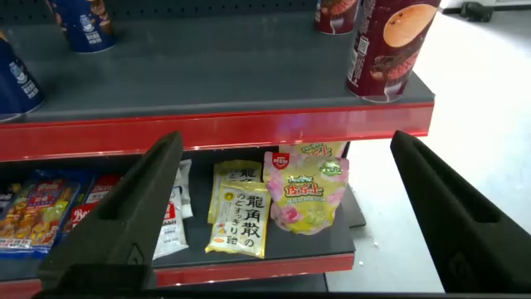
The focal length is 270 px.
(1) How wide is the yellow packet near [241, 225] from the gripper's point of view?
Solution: 124 millimetres
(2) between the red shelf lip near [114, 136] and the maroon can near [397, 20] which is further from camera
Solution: the red shelf lip
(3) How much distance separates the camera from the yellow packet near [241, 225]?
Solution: 656 millimetres
